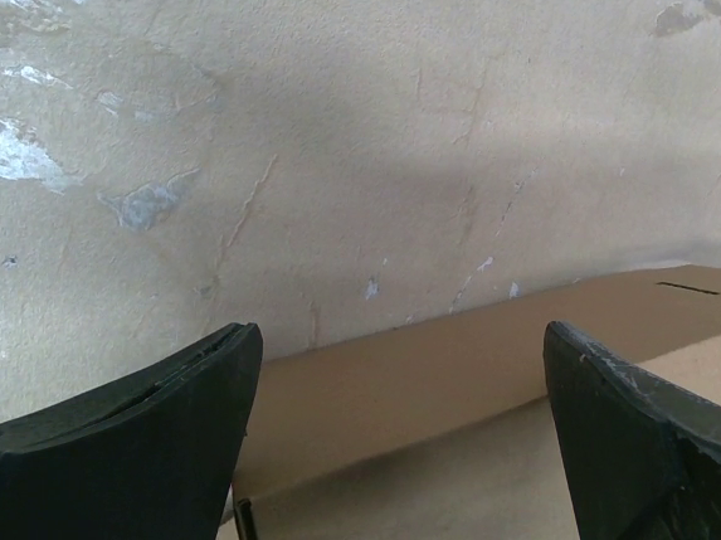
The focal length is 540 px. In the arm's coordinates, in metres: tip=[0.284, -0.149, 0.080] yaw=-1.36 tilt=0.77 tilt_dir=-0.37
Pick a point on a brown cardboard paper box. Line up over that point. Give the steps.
Brown cardboard paper box: at (399, 448)
Spot straight below the gripper: (323, 274)
Error right in the picture ~ -0.010 m (measured in the arm's xy plane; from this camera angle, the point appears right of the landing spot)
Error up in the picture ~ -0.019 m
Picture right, in the arm's axes = (cos(yaw), sin(yaw)) = (cos(-1.36), sin(-1.36)) = (0.209, -0.978)
Picture up, in the arm's axes = (-sin(yaw), cos(yaw)) = (0.978, 0.209)
Move = error right * picture right + error up * picture up = -0.010 * (0.209, -0.978) + (-0.019) * (0.978, 0.209) = (-0.021, 0.006) m
New position = tip + move = (0.284, -0.149) + (-0.021, 0.006) = (0.263, -0.143) m
Length of the move = sqrt((-0.021)**2 + 0.006**2) = 0.022 m
Lined up already (within 0.02 m)? 0.022 >= 0.02, so no
